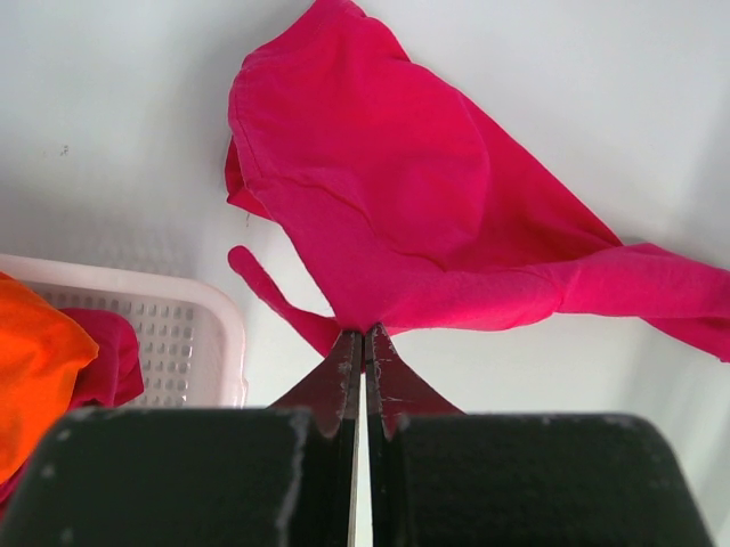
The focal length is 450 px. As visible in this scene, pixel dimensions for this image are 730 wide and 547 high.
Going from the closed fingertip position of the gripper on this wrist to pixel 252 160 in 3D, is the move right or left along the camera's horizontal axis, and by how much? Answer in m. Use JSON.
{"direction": "left", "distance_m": 0.069}

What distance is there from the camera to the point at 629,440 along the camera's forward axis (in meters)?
0.03

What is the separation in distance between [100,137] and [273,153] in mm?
144

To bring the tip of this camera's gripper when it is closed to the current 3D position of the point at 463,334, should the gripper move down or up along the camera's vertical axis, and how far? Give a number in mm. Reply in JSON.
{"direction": "down", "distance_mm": 39}

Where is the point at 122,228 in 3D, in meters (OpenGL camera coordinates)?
(-0.194, 0.038, -0.349)

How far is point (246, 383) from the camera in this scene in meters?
0.40

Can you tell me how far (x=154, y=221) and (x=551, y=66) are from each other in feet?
1.22

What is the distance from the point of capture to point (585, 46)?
1.328 feet

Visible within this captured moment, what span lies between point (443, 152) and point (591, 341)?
0.875 feet

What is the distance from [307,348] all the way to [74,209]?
21.7cm

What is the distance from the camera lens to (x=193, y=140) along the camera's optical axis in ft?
1.14

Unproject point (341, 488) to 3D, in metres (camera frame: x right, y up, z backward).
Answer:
(-0.004, -0.028, -0.058)

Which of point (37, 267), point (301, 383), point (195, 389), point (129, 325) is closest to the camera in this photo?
point (301, 383)

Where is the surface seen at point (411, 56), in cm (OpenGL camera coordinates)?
(3.5, 18.5, -37.1)

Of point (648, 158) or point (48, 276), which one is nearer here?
point (48, 276)

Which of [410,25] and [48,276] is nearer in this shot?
[48,276]

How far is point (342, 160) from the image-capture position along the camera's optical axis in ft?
1.13

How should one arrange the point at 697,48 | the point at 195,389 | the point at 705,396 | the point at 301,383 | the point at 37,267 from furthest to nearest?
the point at 705,396 → the point at 697,48 → the point at 195,389 → the point at 37,267 → the point at 301,383

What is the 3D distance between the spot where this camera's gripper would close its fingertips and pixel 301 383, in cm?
5.8

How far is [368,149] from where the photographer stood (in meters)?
0.35

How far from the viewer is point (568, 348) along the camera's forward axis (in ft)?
1.54

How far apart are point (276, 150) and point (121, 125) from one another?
0.432 ft

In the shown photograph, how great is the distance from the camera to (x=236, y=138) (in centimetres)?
28.3

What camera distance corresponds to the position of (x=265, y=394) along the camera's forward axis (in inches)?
15.99

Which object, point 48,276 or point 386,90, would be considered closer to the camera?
point 48,276

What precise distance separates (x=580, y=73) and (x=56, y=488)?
1.577ft

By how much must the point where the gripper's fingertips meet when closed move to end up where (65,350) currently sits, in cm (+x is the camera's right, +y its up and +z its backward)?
(-15.4, -2.0, -7.7)
